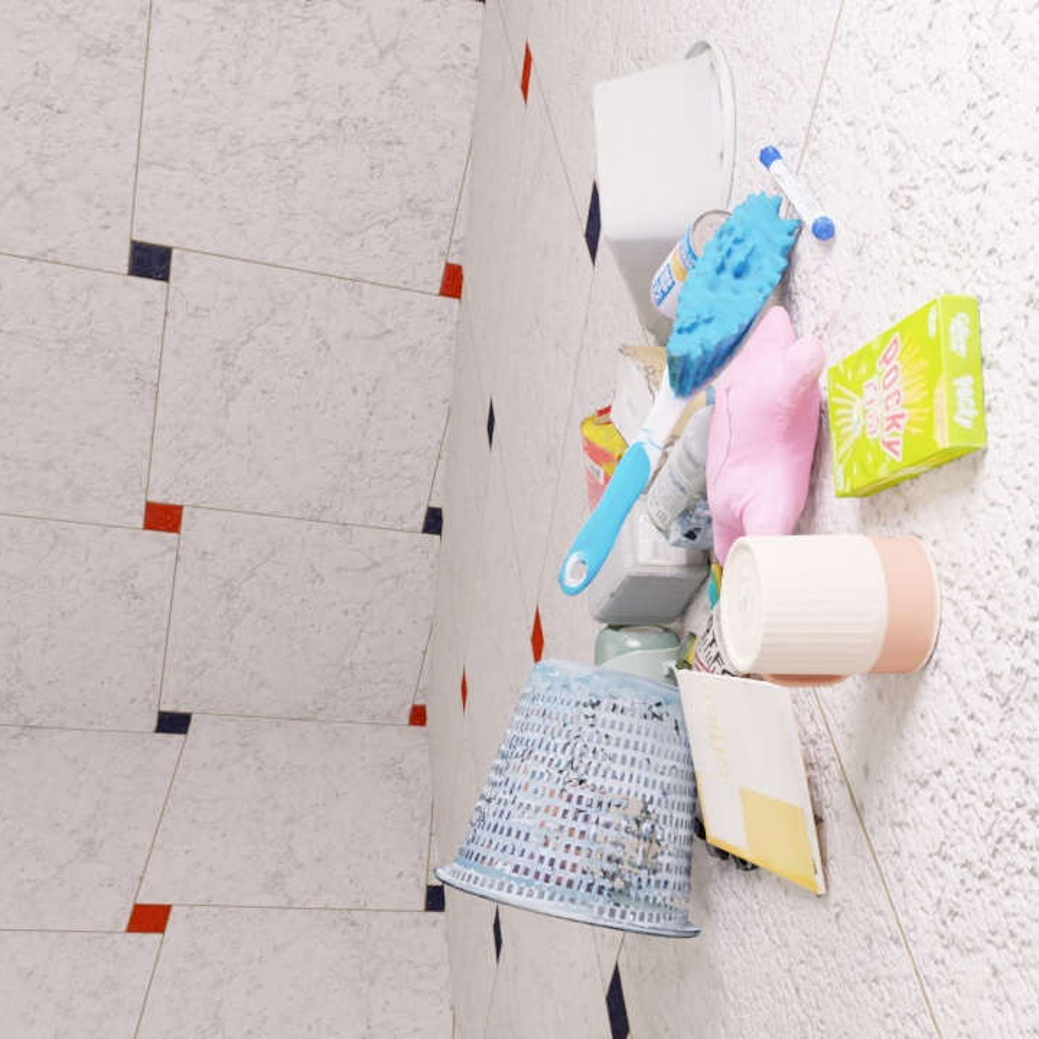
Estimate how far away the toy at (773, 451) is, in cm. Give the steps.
Opposite edges: (778, 305), (751, 537)
Actual size across the line of sight ≈ 16.5 cm
Size in the image = √((778 - 751)² + (537 - 305)²) = 234 px
Focal length ≈ 1320 px
Depth = focal length · actual size / size in the image = 1320 · 16.5 / 234 = 93.1 cm
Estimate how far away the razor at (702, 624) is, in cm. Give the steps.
Opposite edges: (713, 563), (700, 669)
Actual size across the line of sight ≈ 9.1 cm
Size in the image = √((713 - 700)² + (669 - 563)²) = 107 px
Depth = focal length · actual size / size in the image = 1320 · 9.1 / 107 = 112.3 cm
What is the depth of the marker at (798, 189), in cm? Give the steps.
Opposite edges: (761, 149), (831, 239)
Actual size across the line of sight ≈ 8.2 cm
Size in the image = √((831 - 761)² + (239 - 149)²) = 114 px
Depth = focal length · actual size / size in the image = 1320 · 8.2 / 114 = 94.9 cm
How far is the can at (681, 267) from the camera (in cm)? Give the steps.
Opposite edges: (717, 209), (661, 315)
Actual size across the line of sight ≈ 10.1 cm
Size in the image = √((717 - 661)² + (315 - 209)²) = 120 px
Depth = focal length · actual size / size in the image = 1320 · 10.1 / 120 = 111.1 cm
